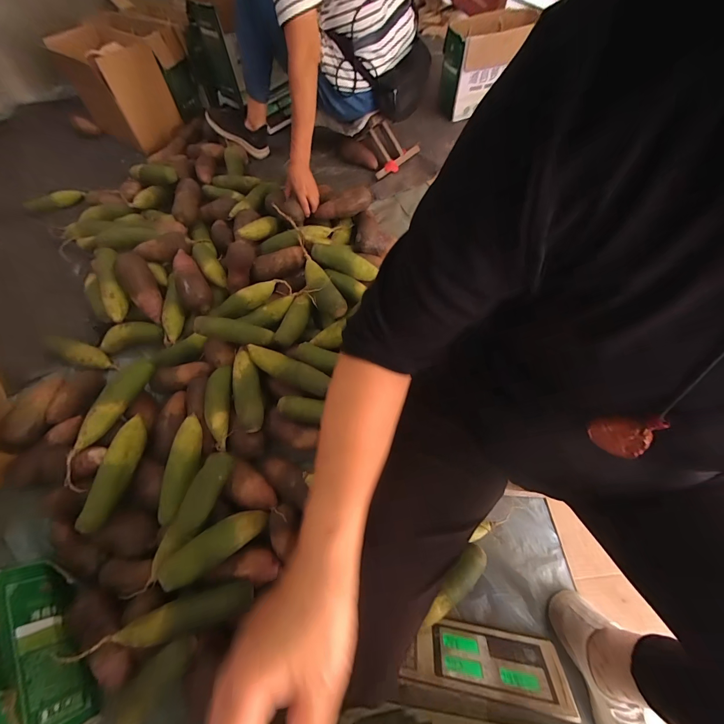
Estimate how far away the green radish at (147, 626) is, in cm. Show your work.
Endpoints: (60, 659), (253, 593)
Real size ≈ 31.8 cm
Size in the image = √((253 - 60)² + (659 - 593)²) = 204 px
Focal length ≈ 320 px
Depth = focal length × real size / size in the image = 320 × 31.8 / 204 = 49.9 cm
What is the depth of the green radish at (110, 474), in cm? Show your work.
Endpoints: (140, 415), (85, 534)
Real size ≈ 26.2 cm
Size in the image = √((140 - 85)² + (534 - 415)²) = 131 px
Depth = focal length × real size / size in the image = 320 × 26.2 / 131 = 64.0 cm
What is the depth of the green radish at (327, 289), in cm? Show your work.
Endpoints: (306, 260), (344, 316)
Real size ≈ 16.3 cm
Size in the image = √((344 - 306)² + (316 - 260)²) = 68 px
Depth = focal length × real size / size in the image = 320 × 16.3 / 68 = 76.7 cm
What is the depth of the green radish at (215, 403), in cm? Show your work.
Endpoints: (222, 365), (218, 450)
Real size ≈ 18.6 cm
Size in the image = √((222 - 218)² + (450 - 365)²) = 85 px
Depth = focal length × real size / size in the image = 320 × 18.6 / 85 = 70.0 cm
